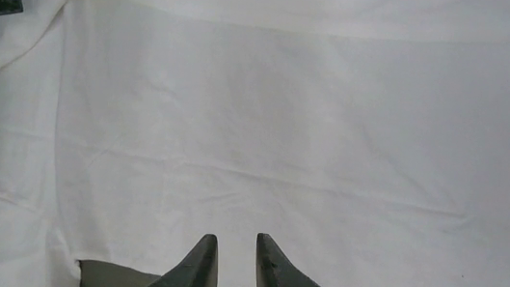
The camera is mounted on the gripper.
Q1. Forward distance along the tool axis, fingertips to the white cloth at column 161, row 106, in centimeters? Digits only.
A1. 19.5

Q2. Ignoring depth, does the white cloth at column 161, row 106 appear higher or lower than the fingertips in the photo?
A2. higher

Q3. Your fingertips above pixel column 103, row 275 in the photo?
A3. yes

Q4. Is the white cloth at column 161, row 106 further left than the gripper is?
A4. yes

